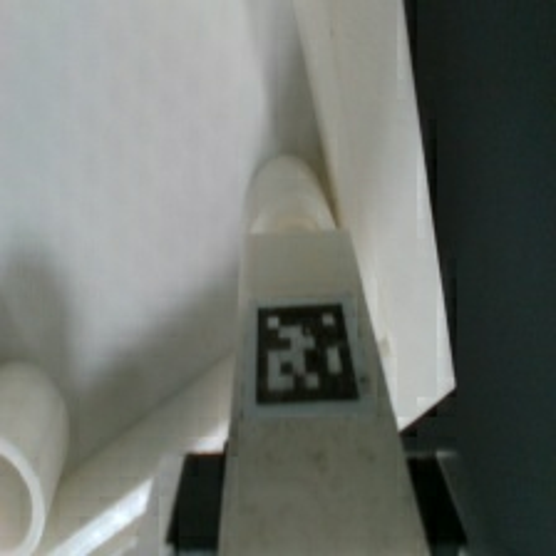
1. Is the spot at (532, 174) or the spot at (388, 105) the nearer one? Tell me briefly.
I'd say the spot at (388, 105).
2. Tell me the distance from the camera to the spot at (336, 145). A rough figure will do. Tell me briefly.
Somewhere near 0.12 m.
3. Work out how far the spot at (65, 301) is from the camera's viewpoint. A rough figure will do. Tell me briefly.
Around 0.15 m.
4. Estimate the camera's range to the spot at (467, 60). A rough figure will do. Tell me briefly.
I'd estimate 0.15 m.
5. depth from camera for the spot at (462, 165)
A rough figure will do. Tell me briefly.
Maybe 0.16 m.
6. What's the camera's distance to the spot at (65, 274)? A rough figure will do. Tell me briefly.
The camera is 0.15 m from the spot at (65, 274).
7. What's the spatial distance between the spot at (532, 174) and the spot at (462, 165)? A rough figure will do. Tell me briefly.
I'd say 0.03 m.
